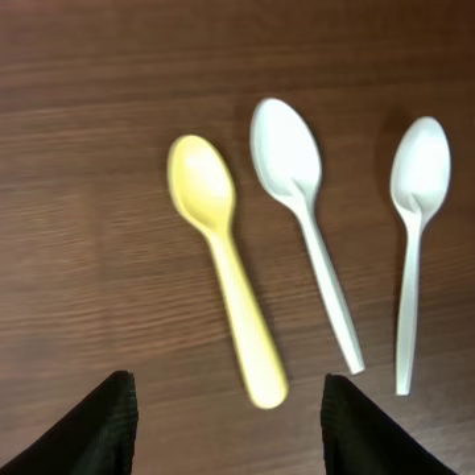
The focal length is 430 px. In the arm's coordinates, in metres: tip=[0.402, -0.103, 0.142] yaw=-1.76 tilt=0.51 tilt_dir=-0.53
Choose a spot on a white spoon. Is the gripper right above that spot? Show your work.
White spoon: pixel (286, 157)
Going straight down, the gripper lands at: (180, 311)
Gap right in the image ≈ 0.059 m
Gap up in the image ≈ 0.088 m
Image right, in the arm's axes = (cos(yaw), sin(yaw)) = (cos(-1.76), sin(-1.76)) = (-0.188, -0.982)
Image up, in the arm's axes = (-sin(yaw), cos(yaw)) = (0.982, -0.188)
Move = gap right × image right + gap up × image up = 0.059 × (-0.188, -0.982) + 0.088 × (0.982, -0.188) = (0.075, -0.074) m
New position = tip + move = (0.402, -0.103) + (0.075, -0.074) = (0.477, -0.177) m
Distance to move = √(0.075² + (-0.074)²) = 0.105 m
Lined up (within 0.02 m)? 0.105 ≥ 0.02, so no
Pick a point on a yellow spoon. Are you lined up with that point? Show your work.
Yellow spoon: pixel (198, 173)
Going straight down, the gripper lands at: (180, 311)
Gap right in the image ≈ 0.009 m
Gap up in the image ≈ 0.077 m
Image right, in the arm's axes = (cos(yaw), sin(yaw)) = (cos(-1.76), sin(-1.76)) = (-0.188, -0.982)
Image up, in the arm's axes = (-sin(yaw), cos(yaw)) = (0.982, -0.188)
Move = gap right × image right + gap up × image up = 0.009 × (-0.188, -0.982) + 0.077 × (0.982, -0.188) = (0.074, -0.023) m
New position = tip + move = (0.402, -0.103) + (0.074, -0.023) = (0.476, -0.126) m
Distance to move = √(0.074² + (-0.023)²) = 0.077 m
Lined up (within 0.02 m)? 0.077 ≥ 0.02, so no
